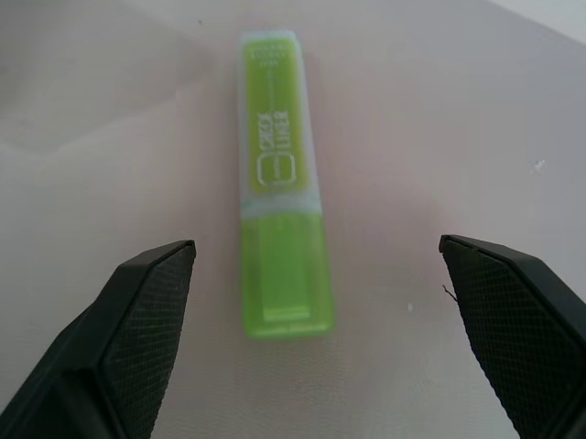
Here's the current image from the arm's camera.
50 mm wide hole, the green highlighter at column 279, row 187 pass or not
yes
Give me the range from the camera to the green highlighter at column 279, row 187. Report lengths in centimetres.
11.5 cm
